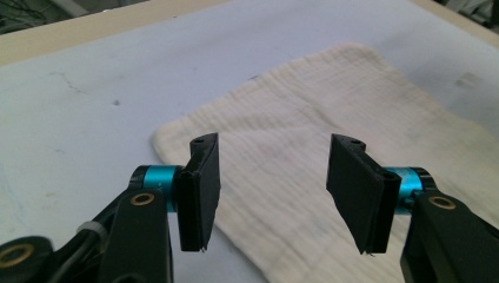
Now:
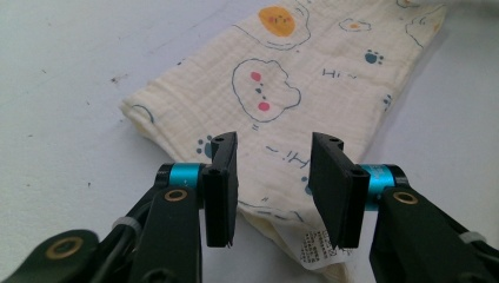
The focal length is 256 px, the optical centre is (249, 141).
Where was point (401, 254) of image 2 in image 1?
on the gripper
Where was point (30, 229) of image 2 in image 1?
out of view
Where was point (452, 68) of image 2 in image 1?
out of view
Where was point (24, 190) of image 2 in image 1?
out of view
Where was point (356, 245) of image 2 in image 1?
on the gripper
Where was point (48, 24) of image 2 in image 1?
[180, 111]
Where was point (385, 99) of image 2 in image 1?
out of view
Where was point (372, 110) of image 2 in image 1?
out of view
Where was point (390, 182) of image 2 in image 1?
on the gripper
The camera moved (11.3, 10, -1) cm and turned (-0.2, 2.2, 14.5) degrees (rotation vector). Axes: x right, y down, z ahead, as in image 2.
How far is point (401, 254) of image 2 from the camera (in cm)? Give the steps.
Same point in image 1: it moves with the camera, so can't triangulate
Estimated depth ≈ 5.6 cm
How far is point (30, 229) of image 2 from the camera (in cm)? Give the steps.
Same point in image 1: out of view, so can't triangulate
Estimated depth ≈ 12.8 cm
